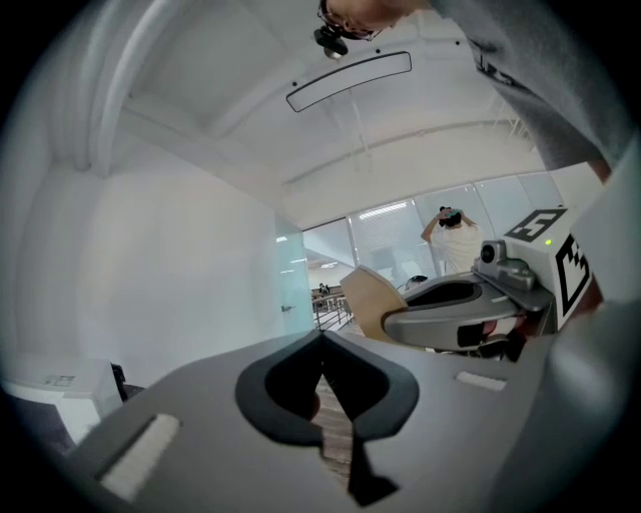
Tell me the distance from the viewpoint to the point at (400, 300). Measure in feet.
0.4 ft
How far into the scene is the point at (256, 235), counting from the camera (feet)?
5.8 ft
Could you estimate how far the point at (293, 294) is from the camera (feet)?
7.0 ft
